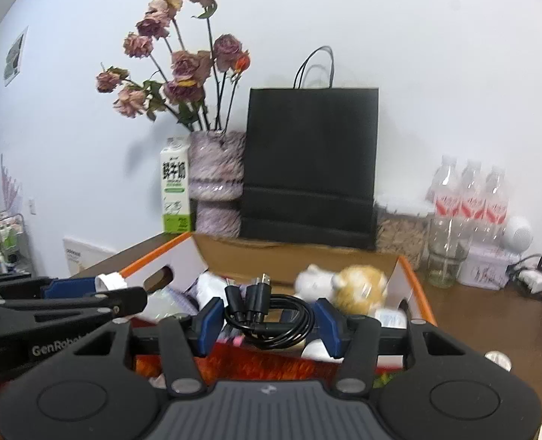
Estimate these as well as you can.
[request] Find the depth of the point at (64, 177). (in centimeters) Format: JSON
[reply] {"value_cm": 96.7}
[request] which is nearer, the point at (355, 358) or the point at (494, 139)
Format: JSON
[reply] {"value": "point at (355, 358)"}
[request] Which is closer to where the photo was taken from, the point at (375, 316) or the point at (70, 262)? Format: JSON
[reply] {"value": "point at (375, 316)"}
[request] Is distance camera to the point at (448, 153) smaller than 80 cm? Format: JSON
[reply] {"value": true}
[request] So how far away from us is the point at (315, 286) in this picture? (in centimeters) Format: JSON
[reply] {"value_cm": 34.1}
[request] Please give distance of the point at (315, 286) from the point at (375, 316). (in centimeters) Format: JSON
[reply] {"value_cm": 11.4}
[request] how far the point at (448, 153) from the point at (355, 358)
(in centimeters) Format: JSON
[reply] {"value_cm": 60.1}
